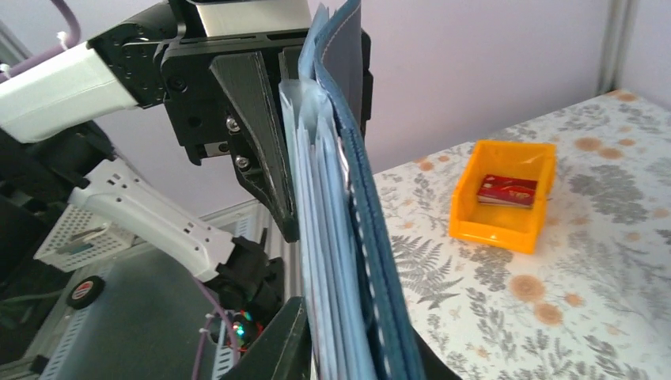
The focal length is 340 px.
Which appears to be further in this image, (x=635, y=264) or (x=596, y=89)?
(x=596, y=89)

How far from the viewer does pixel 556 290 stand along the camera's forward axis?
1.461 ft

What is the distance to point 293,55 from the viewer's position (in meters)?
0.142

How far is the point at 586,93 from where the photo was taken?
0.726 metres

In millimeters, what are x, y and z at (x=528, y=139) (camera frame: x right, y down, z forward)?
(379, -105, 667)

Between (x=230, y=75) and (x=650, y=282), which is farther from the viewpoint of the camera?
(x=650, y=282)

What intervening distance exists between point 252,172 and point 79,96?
23.5 cm

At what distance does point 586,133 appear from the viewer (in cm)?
62.8

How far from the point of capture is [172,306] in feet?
2.130

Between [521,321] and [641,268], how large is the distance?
6.53 inches

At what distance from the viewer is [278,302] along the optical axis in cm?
56.0

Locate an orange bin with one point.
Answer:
[495,222]

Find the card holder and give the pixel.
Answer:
[359,198]

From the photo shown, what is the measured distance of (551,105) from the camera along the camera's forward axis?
0.737 metres

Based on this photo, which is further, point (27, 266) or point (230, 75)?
point (27, 266)

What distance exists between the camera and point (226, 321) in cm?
55.5

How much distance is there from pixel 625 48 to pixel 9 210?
8.293 feet

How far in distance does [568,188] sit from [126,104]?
0.622 metres

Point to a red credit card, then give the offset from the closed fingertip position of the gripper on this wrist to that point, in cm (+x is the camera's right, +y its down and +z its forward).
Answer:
(506, 190), offset (28.4, -3.8, 47.5)

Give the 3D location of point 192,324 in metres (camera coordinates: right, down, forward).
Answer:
(-0.257, 0.234, 0.600)
